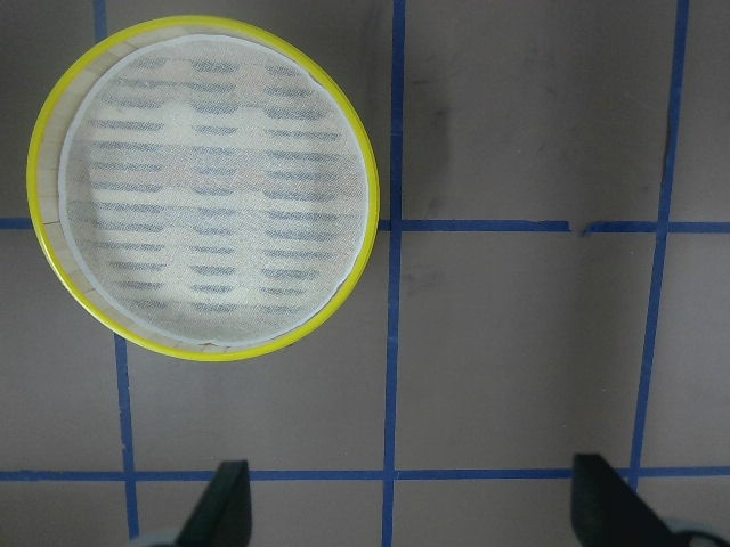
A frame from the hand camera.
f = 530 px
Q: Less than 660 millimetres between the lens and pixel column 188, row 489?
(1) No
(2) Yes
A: 2
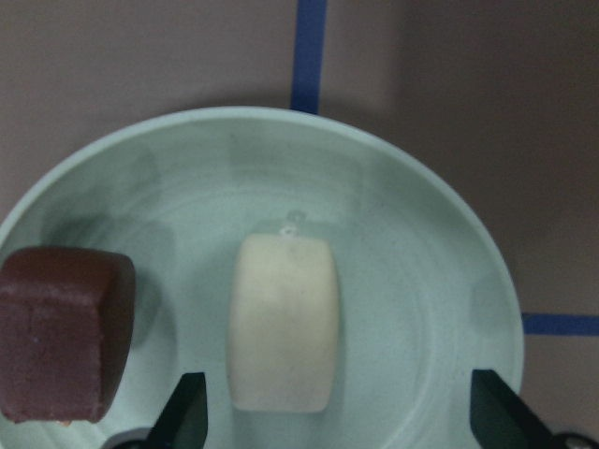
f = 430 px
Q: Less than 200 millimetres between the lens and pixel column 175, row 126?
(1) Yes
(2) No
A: 1
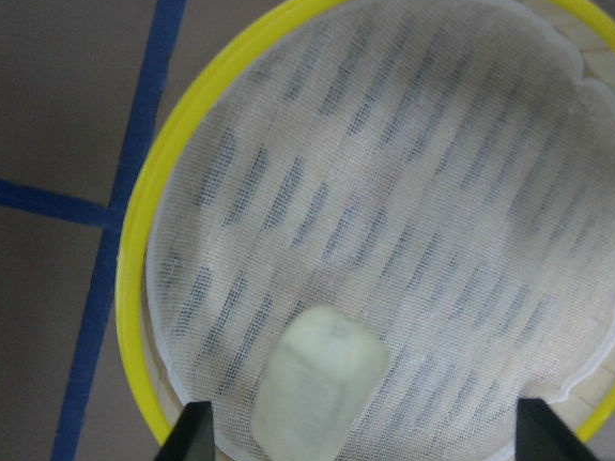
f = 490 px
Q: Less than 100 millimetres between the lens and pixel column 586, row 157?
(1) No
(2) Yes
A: 1
